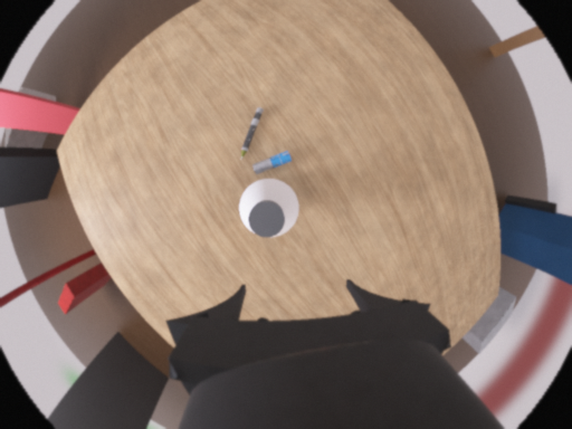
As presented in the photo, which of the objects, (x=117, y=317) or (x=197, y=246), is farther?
(x=117, y=317)

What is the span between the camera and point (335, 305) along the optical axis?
0.425m

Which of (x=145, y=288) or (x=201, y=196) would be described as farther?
(x=145, y=288)

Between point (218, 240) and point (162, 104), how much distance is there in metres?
0.333

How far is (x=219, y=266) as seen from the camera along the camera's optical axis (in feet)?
1.289

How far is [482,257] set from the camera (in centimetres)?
44.7

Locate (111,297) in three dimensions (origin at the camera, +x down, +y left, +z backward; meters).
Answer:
(0.689, 1.446, -1.051)

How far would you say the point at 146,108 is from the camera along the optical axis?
1.061 ft

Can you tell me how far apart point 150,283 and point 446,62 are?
2267 millimetres

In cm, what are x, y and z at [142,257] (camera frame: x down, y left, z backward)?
(10.5, 35.1, -38.1)

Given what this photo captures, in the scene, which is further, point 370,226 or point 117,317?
point 117,317

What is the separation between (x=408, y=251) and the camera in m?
0.413

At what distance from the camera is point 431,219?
1.324 ft

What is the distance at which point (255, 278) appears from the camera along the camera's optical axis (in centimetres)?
40.1

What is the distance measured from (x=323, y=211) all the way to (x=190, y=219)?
273 mm

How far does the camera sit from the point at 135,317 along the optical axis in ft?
3.569

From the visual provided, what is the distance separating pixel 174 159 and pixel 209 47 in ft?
0.907
